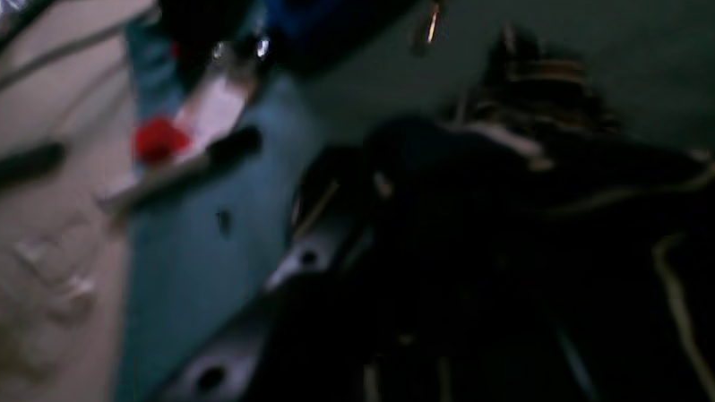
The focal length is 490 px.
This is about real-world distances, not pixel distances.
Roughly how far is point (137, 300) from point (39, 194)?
0.666 feet

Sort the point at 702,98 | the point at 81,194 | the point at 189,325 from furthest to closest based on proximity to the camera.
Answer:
the point at 81,194
the point at 189,325
the point at 702,98

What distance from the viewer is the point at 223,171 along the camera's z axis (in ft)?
1.343

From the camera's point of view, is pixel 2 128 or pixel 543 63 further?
pixel 2 128

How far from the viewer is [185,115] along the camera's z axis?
46.4 cm

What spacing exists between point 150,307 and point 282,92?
0.638 feet

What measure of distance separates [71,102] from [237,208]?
0.301 meters

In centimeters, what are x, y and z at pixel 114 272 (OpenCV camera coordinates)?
(-18.9, 5.8, 41.4)

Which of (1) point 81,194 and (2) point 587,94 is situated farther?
(1) point 81,194

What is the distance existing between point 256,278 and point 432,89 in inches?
7.10

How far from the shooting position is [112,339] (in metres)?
0.382

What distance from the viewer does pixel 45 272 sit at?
1.489ft

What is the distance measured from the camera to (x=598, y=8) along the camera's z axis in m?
0.312

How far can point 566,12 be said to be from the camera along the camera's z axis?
0.323 m

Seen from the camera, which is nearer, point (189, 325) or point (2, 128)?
point (189, 325)

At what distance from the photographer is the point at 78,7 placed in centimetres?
66.8

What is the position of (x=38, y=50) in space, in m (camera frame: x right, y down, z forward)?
(-0.382, -0.181, 0.663)

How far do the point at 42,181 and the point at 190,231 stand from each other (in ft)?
0.718

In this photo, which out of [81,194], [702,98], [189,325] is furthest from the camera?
[81,194]

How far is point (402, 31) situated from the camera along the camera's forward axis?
1.274 feet

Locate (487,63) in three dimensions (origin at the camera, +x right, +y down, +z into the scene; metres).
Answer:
(0.092, -0.096, 0.335)

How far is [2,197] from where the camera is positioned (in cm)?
53.9

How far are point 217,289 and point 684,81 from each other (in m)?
0.330
